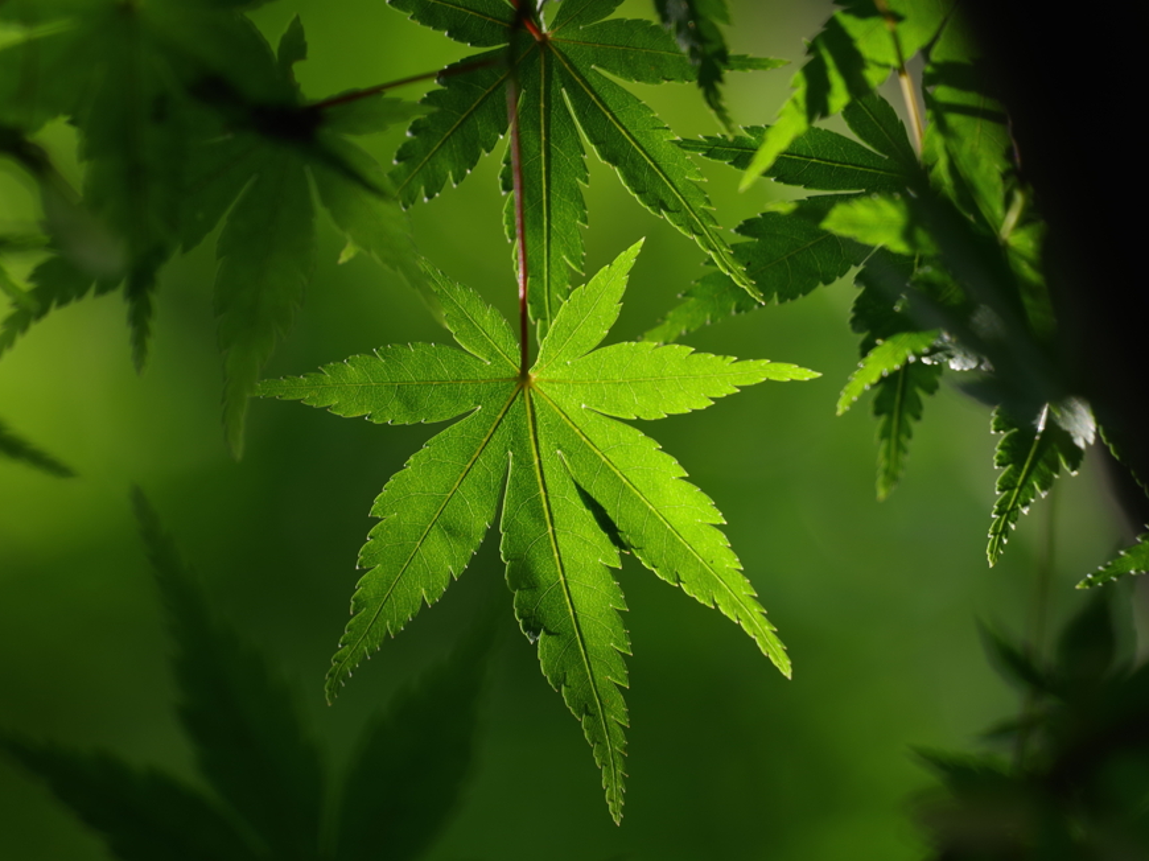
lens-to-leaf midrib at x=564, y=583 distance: 11 cm
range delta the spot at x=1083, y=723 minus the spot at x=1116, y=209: 4 cm
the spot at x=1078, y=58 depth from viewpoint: 6 cm
